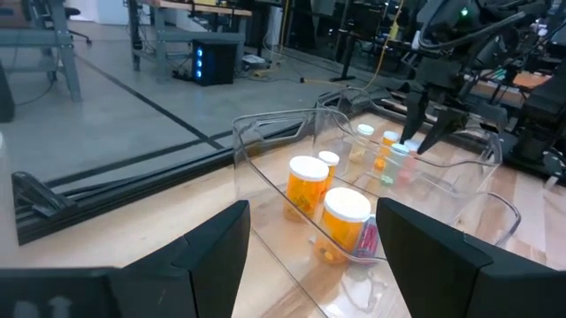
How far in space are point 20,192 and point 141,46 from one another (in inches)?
140.31

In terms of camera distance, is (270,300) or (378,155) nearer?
(270,300)

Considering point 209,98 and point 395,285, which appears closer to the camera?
point 395,285

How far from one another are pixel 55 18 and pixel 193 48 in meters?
1.145

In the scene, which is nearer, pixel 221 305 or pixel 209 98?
pixel 221 305

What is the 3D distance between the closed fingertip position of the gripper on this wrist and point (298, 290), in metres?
0.169

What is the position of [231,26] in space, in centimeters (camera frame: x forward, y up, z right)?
(338.2, 160.0, -64.9)

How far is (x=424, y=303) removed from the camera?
0.250ft

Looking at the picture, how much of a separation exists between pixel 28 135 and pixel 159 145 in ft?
2.489

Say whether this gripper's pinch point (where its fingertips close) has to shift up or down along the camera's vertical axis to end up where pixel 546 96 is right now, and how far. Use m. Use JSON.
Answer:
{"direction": "up", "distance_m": 0.146}

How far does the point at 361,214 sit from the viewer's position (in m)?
0.268

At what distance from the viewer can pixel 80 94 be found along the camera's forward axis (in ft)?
7.790

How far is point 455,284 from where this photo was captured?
63 millimetres

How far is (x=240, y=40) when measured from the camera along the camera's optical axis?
3.288 metres

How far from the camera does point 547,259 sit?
1.177 ft

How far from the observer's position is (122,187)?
32.3 centimetres

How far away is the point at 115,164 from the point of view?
5.311 feet

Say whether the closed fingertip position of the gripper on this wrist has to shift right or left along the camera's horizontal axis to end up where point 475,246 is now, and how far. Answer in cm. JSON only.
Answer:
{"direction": "right", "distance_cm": 3.4}

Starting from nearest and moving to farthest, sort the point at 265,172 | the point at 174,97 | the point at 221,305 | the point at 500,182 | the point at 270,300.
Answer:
the point at 221,305, the point at 270,300, the point at 265,172, the point at 500,182, the point at 174,97

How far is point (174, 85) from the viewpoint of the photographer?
296.9 centimetres

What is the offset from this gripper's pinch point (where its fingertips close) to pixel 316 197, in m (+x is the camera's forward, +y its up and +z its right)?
(0.222, -0.022, 0.025)

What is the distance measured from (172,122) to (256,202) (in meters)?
2.084

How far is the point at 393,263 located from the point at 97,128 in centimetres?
229.3

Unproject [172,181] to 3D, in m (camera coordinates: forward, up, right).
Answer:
(0.361, -0.025, -0.144)

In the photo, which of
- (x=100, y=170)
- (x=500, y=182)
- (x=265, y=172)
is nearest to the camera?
(x=265, y=172)

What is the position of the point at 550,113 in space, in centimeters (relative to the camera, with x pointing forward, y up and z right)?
(54.6, 9.3, 50.9)

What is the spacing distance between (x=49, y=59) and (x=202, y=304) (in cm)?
319.7
